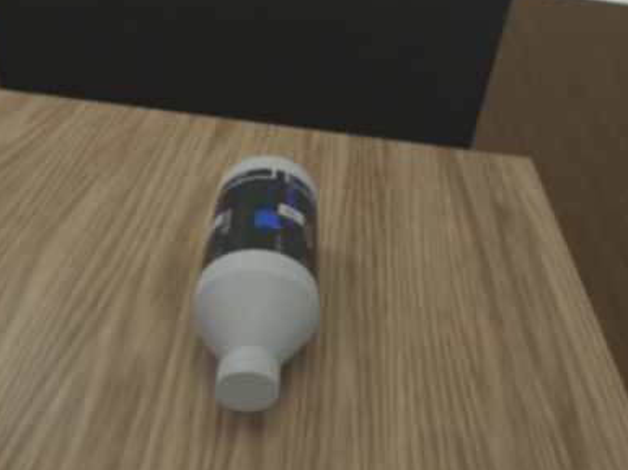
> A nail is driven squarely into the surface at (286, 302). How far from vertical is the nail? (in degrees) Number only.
47
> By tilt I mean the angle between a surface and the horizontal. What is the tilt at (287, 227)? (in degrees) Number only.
24
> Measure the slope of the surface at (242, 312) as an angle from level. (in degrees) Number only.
36
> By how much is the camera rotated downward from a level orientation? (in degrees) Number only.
39
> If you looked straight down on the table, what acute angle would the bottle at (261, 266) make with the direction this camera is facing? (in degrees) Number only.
4
